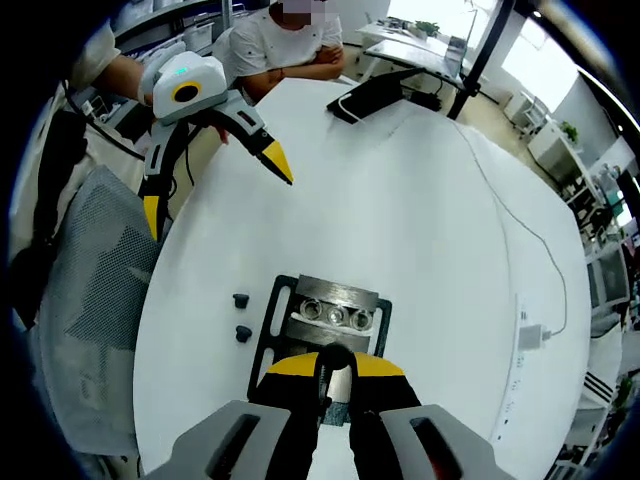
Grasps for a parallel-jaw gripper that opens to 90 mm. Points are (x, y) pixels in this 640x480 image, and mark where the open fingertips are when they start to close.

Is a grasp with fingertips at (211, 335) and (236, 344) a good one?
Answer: No

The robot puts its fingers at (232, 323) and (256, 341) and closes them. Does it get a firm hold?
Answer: Yes

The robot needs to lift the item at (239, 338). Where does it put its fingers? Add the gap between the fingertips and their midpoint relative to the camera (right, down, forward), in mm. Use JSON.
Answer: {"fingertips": [[242, 315], [246, 351]], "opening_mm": 42, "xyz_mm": [-96, 87, 208]}

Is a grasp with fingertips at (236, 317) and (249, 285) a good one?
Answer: Yes

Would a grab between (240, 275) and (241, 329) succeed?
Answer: No

